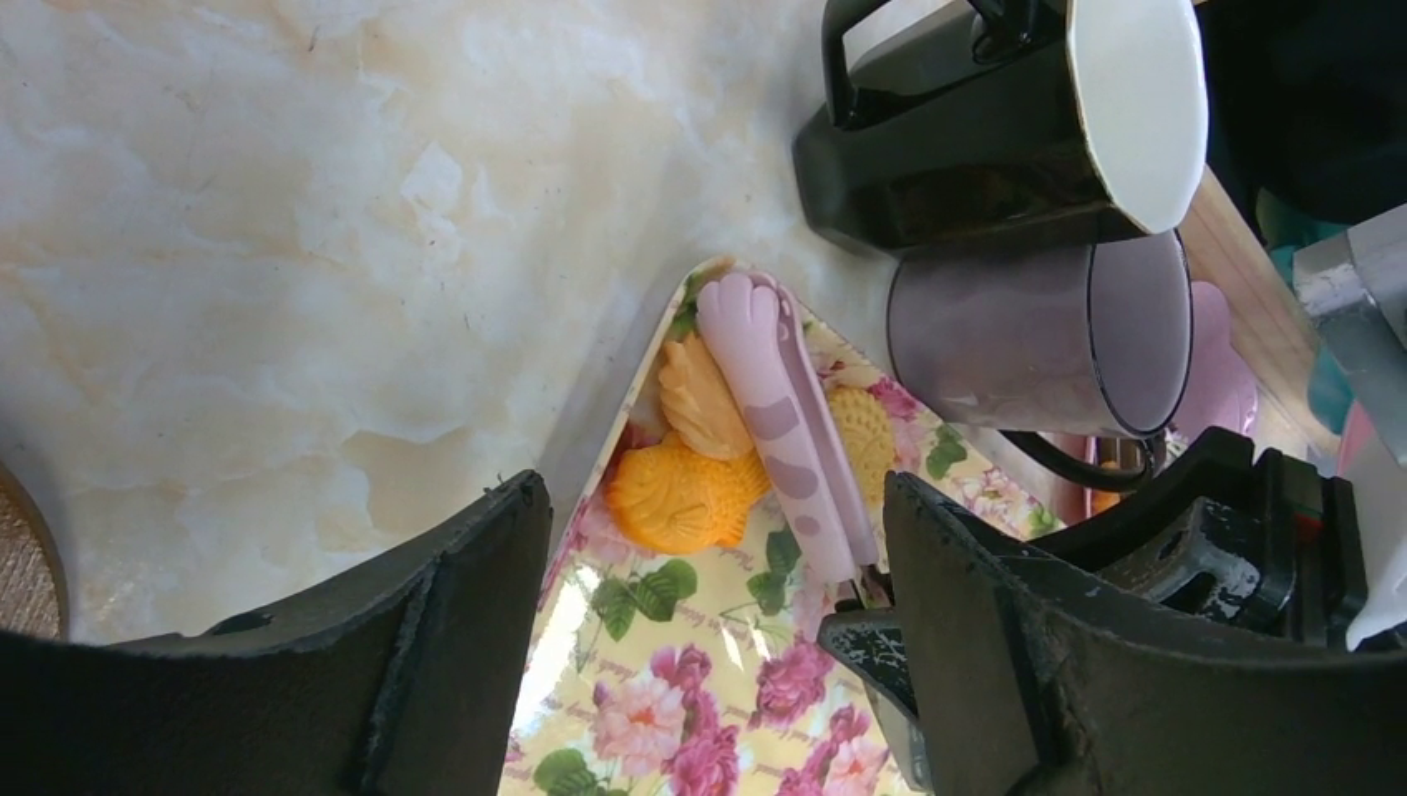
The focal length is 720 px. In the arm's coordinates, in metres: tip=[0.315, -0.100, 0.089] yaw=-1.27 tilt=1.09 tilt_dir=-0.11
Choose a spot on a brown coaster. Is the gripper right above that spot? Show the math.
Brown coaster: at (32, 572)
Going straight down, the gripper lands at: (584, 482)
Offset right in the picture ≈ -0.110 m
Offset up in the picture ≈ -0.014 m
Picture right, in the arm's axes = (cos(yaw), sin(yaw)) = (cos(-1.27), sin(-1.27)) = (0.296, -0.955)
Picture up, in the arm's axes = (-sin(yaw), cos(yaw)) = (0.955, 0.296)
Move = offset right × picture right + offset up × picture up = -0.110 × (0.296, -0.955) + (-0.014) × (0.955, 0.296) = (-0.046, 0.101) m
Target = tip + move = (0.315, -0.100) + (-0.046, 0.101) = (0.269, 0.001) m
Distance to move = √((-0.046)² + 0.101²) = 0.111 m
Lined up (within 0.02 m)? 0.111 ≥ 0.02, so no
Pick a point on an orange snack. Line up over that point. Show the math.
Orange snack: at (681, 496)
Going straight down, the gripper lands at: (584, 482)
Offset right in the picture ≈ 0.028 m
Offset up in the picture ≈ -0.004 m
Picture right, in the arm's axes = (cos(yaw), sin(yaw)) = (cos(-1.27), sin(-1.27)) = (0.296, -0.955)
Picture up, in the arm's axes = (-sin(yaw), cos(yaw)) = (0.955, 0.296)
Move = offset right × picture right + offset up × picture up = 0.028 × (0.296, -0.955) + (-0.004) × (0.955, 0.296) = (0.004, -0.028) m
Target = tip + move = (0.315, -0.100) + (0.004, -0.028) = (0.319, -0.128) m
Distance to move = √(0.004² + (-0.028)²) = 0.028 m
Lined up before the move (within 0.02 m)? 0.028 ≥ 0.02, so no
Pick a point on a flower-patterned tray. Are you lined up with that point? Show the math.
Flower-patterned tray: at (686, 697)
Going straight down, the gripper lands at: (584, 482)
Offset right in the picture ≈ 0.045 m
Offset up in the picture ≈ -0.071 m
Picture right, in the arm's axes = (cos(yaw), sin(yaw)) = (cos(-1.27), sin(-1.27)) = (0.296, -0.955)
Picture up, in the arm's axes = (-sin(yaw), cos(yaw)) = (0.955, 0.296)
Move = offset right × picture right + offset up × picture up = 0.045 × (0.296, -0.955) + (-0.071) × (0.955, 0.296) = (-0.054, -0.064) m
Target = tip + move = (0.315, -0.100) + (-0.054, -0.064) = (0.261, -0.164) m
Distance to move = √((-0.054)² + (-0.064)²) = 0.084 m
Lined up (within 0.02 m)? 0.084 ≥ 0.02, so no
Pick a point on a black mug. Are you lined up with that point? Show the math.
Black mug: at (1012, 123)
Going straight down, the gripper lands at: (584, 482)
Offset right in the picture ≈ 0.081 m
Offset up in the picture ≈ 0.094 m
Picture right, in the arm's axes = (cos(yaw), sin(yaw)) = (cos(-1.27), sin(-1.27)) = (0.296, -0.955)
Picture up, in the arm's axes = (-sin(yaw), cos(yaw)) = (0.955, 0.296)
Move = offset right × picture right + offset up × picture up = 0.081 × (0.296, -0.955) + 0.094 × (0.955, 0.296) = (0.114, -0.050) m
Target = tip + move = (0.315, -0.100) + (0.114, -0.050) = (0.429, -0.150) m
Distance to move = √(0.114² + (-0.050)²) = 0.124 m
Lined up (within 0.02 m)? 0.124 ≥ 0.02, so no
